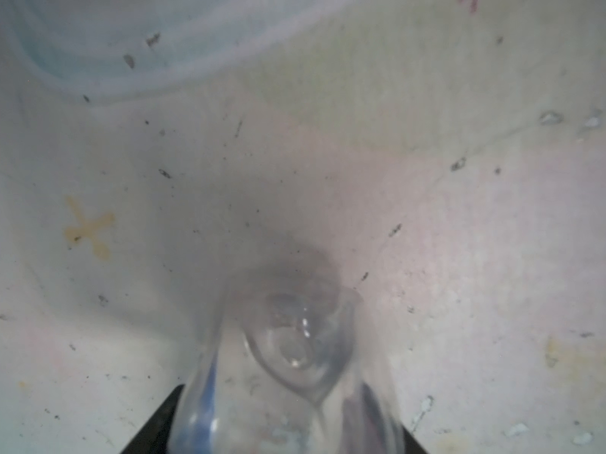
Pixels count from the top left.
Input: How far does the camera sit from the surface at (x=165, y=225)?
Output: 0.08 meters
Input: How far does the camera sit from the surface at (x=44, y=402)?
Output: 0.12 meters
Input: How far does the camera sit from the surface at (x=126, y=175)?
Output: 0.08 meters
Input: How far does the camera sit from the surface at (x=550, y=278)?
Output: 0.09 meters
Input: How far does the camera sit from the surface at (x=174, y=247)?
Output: 0.09 meters
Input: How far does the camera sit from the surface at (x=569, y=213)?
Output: 0.08 meters
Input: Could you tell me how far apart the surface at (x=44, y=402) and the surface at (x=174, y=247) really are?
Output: 0.14 meters
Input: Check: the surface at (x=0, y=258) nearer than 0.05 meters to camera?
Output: no
